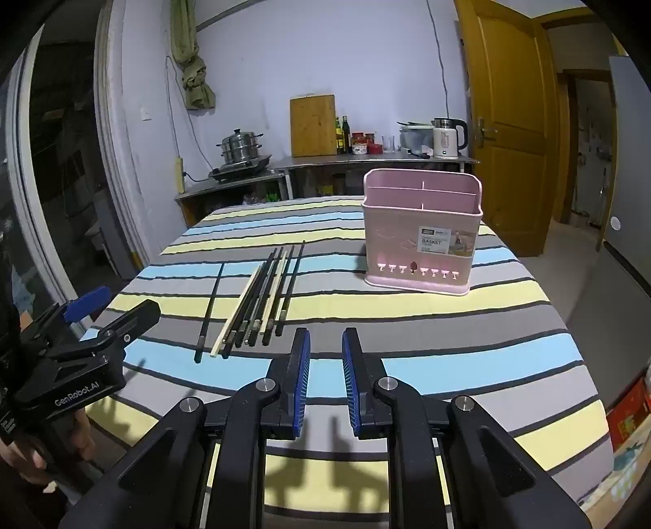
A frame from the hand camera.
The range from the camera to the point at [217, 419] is 6 cm.
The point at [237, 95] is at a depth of 140 cm.
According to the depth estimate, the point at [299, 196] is 159 cm from the camera.
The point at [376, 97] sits 136 cm from the camera.
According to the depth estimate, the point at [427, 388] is 19 cm from the camera.
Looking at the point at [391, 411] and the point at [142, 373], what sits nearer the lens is the point at [391, 411].
